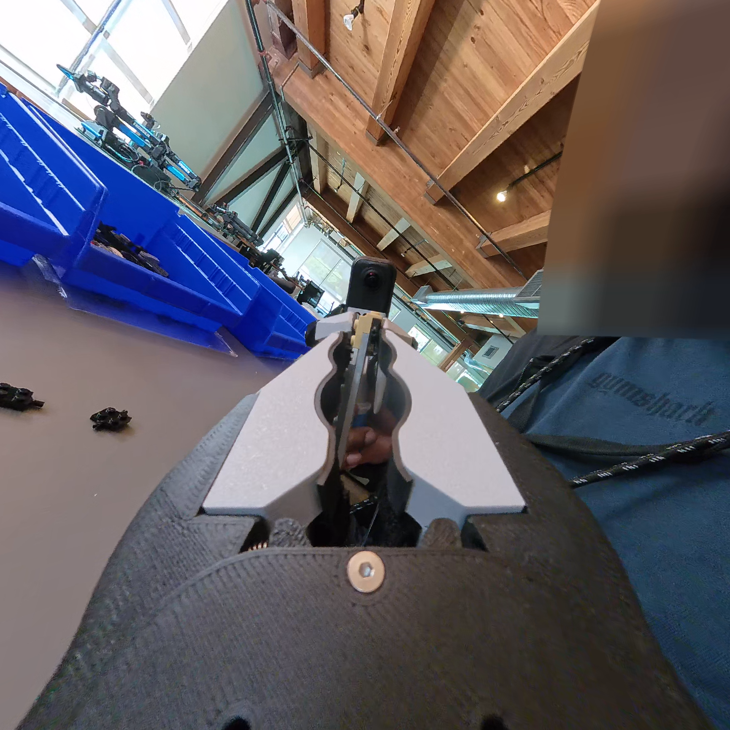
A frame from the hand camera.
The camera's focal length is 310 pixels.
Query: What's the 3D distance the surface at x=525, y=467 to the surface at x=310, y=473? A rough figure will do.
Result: The distance is about 5 centimetres.
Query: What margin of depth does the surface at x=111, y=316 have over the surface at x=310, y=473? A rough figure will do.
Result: The surface at x=111, y=316 is farther by 24 centimetres.
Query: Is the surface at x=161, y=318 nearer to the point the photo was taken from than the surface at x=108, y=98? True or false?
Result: True
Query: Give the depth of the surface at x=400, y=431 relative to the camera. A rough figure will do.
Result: The depth is 8 centimetres.
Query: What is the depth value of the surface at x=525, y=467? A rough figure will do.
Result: Looks like 7 centimetres.
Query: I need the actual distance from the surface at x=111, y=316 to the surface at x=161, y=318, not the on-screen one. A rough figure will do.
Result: 8 centimetres or so.
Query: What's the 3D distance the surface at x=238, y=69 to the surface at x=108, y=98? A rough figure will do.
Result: Best guess: 330 centimetres.
